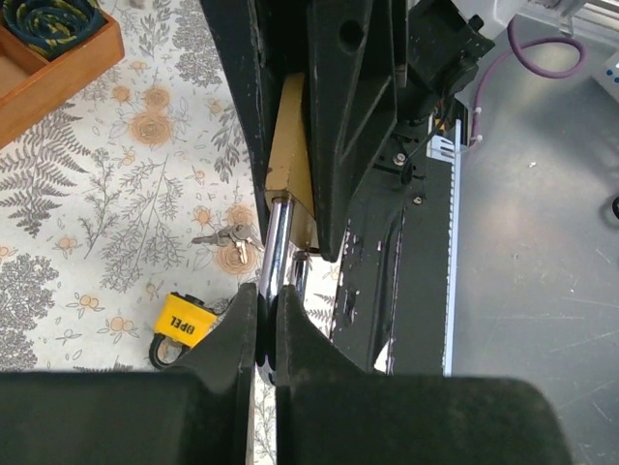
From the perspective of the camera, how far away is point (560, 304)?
492 millimetres

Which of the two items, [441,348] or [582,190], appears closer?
[441,348]

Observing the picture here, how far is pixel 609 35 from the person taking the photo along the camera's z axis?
2.344 feet

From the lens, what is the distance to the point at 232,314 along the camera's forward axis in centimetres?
10.8

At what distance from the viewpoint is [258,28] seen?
0.480ft

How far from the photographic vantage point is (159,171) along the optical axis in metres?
0.43

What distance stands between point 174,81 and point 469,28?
0.31 metres

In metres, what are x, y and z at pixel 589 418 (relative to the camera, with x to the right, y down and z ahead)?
(0.287, 0.191, 0.448)

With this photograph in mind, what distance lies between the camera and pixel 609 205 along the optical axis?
1.872 ft

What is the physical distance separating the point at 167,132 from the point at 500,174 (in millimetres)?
409

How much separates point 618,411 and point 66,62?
26.62 inches

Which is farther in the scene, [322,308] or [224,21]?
[322,308]

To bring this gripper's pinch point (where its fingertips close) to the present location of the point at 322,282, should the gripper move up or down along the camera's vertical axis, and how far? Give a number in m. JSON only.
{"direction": "down", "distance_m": 0.031}

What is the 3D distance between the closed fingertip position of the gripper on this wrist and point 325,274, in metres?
0.29

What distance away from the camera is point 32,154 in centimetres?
39.8

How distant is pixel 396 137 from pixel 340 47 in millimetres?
383

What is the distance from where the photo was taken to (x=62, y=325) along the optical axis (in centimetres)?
34.9

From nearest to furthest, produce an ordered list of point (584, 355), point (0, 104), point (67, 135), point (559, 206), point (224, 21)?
point (224, 21), point (0, 104), point (67, 135), point (584, 355), point (559, 206)

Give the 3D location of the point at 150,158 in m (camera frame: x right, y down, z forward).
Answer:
(-0.170, -0.079, 0.430)

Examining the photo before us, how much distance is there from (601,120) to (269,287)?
26.83 inches

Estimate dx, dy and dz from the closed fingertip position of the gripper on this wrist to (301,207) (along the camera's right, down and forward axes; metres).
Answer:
(0.012, -0.029, 0.000)

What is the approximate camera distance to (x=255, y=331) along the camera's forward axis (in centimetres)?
9.6

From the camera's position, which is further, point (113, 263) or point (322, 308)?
point (322, 308)

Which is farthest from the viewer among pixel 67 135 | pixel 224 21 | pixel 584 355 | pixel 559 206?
pixel 559 206

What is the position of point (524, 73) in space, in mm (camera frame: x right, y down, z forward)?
(311, -231, 630)

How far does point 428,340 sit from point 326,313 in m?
0.11

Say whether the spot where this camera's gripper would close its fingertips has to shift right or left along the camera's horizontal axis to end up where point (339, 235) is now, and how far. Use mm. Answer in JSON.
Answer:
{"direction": "right", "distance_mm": 26}
